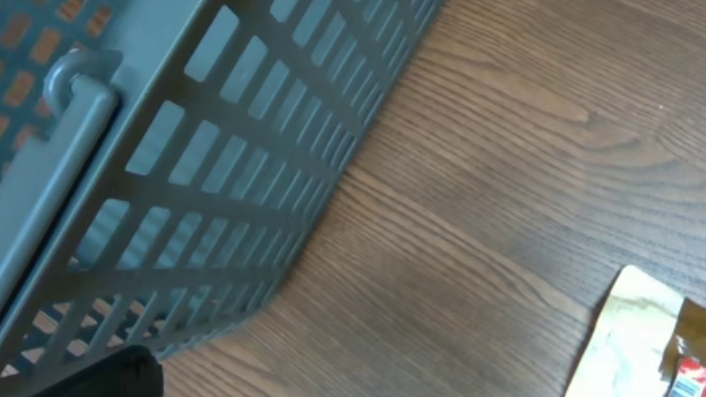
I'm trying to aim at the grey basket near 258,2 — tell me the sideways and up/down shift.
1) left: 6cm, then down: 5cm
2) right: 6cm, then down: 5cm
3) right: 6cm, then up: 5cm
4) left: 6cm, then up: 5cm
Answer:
4
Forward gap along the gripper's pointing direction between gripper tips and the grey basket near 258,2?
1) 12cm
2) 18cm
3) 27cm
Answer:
1
